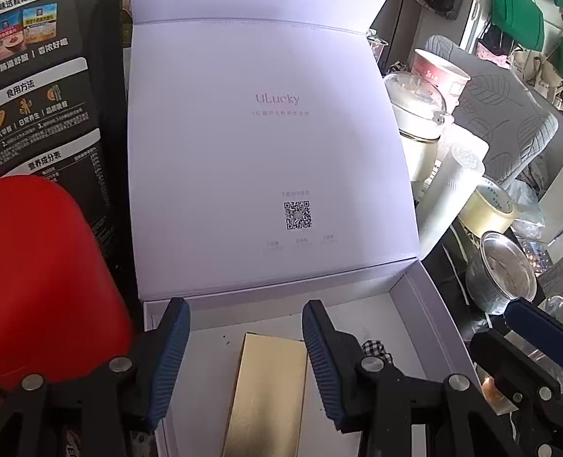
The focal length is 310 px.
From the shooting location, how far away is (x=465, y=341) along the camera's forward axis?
0.867ft

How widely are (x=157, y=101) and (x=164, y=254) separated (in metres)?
0.109

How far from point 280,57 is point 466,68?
24.55 inches

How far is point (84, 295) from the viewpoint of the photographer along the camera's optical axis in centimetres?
10.2

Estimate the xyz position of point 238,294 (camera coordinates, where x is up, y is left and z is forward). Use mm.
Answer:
(-44, 28, 198)

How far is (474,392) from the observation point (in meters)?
0.062

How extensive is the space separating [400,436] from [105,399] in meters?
0.070

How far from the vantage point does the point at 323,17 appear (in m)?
0.233

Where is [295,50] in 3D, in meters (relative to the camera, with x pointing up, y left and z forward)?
(0.151, -0.016, 0.229)

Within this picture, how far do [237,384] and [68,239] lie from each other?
0.425 feet

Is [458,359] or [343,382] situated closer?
[343,382]

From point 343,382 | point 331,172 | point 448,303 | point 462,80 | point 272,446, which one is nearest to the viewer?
point 343,382

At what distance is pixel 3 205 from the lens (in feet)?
0.297

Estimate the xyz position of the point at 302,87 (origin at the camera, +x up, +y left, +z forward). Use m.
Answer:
(0.113, -0.019, 0.225)

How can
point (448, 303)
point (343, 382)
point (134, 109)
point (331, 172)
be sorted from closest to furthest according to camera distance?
point (343, 382) < point (134, 109) < point (331, 172) < point (448, 303)

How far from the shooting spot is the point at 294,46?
0.229m

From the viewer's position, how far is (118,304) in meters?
0.147

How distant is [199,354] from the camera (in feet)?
0.696

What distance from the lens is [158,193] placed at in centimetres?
18.4

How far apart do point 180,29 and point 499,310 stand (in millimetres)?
423

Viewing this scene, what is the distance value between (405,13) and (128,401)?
10.271 ft

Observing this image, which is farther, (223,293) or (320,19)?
(320,19)

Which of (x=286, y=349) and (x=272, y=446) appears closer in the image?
(x=272, y=446)
